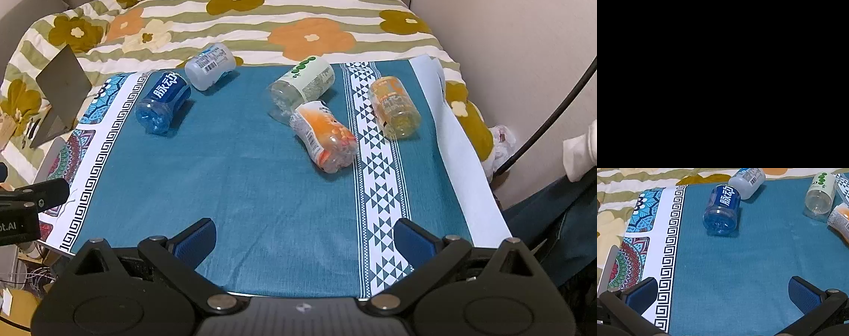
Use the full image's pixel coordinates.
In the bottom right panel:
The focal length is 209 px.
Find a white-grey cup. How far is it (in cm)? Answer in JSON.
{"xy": [747, 179], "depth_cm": 43.6}
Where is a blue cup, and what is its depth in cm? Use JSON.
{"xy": [723, 210], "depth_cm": 37.6}
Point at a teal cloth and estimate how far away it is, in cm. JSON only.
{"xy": [755, 255], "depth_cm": 37.8}
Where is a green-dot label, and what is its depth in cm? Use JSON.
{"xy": [822, 183], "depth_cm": 40.0}
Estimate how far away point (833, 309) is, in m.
0.076
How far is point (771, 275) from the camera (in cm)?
34.8
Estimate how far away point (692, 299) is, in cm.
33.3
